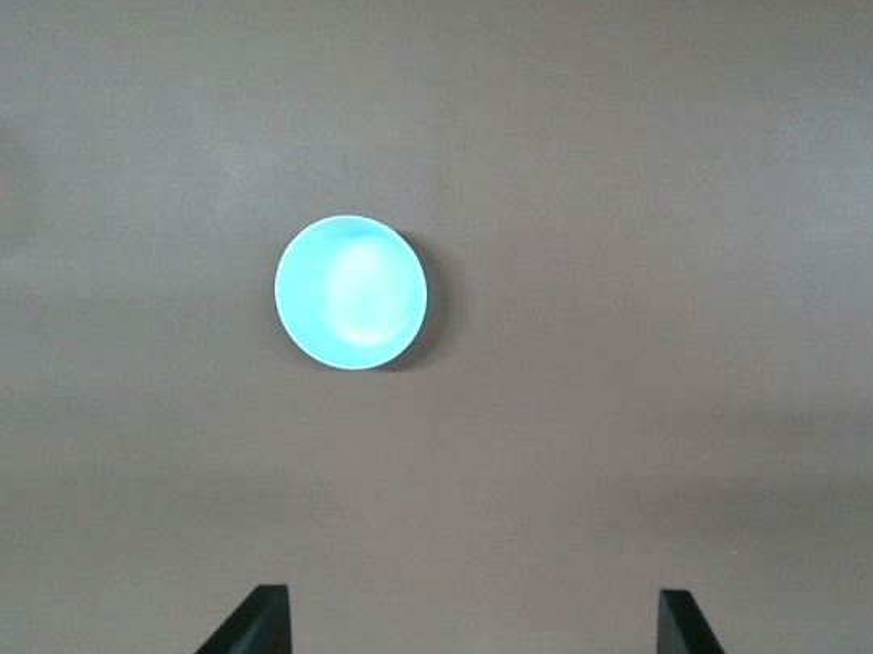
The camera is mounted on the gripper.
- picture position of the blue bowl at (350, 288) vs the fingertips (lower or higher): higher
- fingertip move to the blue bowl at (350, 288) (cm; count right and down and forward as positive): -12.9, -9.0, 37.5
